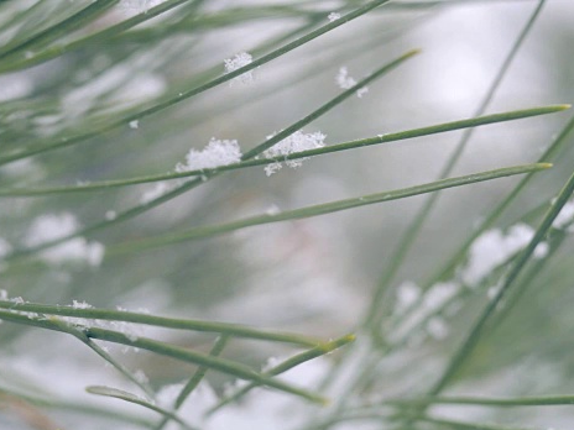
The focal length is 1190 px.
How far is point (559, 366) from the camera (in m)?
0.17
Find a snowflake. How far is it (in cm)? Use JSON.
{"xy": [212, 156], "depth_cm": 11.3}
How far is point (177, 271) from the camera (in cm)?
19.1
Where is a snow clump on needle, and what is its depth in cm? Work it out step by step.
Position in the image: (497, 251)
Endpoints: (460, 273), (533, 231)
Size in the image = √((533 − 460)² + (273 − 231)²) = 84 px
Physical size ≈ 1.0 cm
Depth = focal length × physical size ÷ size in the image = 1190 × 1.0 ÷ 84 = 14.2 cm
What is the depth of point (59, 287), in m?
0.18
